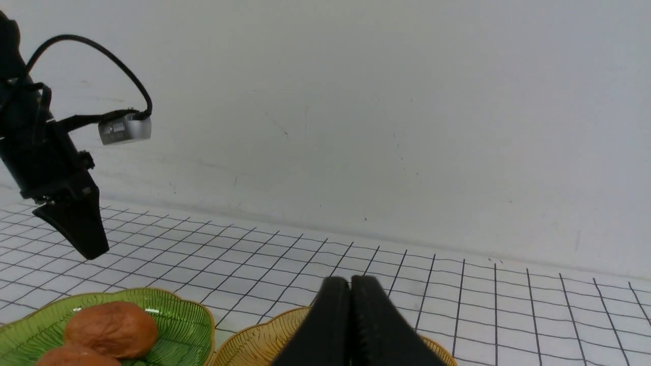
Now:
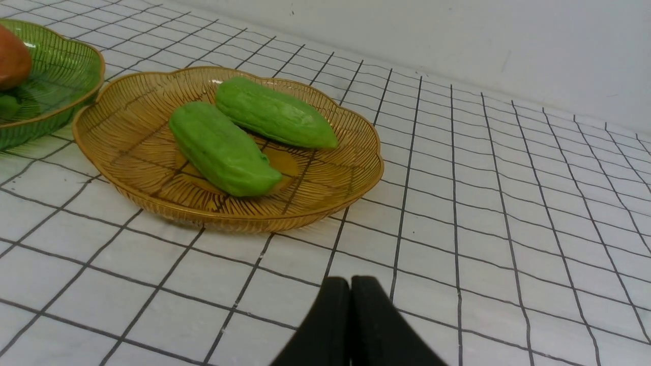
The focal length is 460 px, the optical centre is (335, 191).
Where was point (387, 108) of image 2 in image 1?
[466, 313]
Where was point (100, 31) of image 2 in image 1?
[208, 270]
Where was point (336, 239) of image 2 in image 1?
out of view
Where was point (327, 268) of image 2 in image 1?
out of view
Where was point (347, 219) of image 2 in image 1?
out of view
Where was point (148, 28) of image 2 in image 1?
[246, 257]
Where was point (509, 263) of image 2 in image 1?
out of view
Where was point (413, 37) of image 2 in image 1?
[480, 229]
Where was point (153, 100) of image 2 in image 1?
[254, 352]
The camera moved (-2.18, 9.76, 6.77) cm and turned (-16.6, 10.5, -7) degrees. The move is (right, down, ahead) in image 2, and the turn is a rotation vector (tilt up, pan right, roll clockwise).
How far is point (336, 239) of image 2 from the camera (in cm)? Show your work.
Match in image 1: out of view, so can't triangulate
Estimated depth ≈ 36.9 cm
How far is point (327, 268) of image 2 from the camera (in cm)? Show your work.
Match in image 1: out of view, so can't triangulate
Estimated depth ≈ 34.0 cm
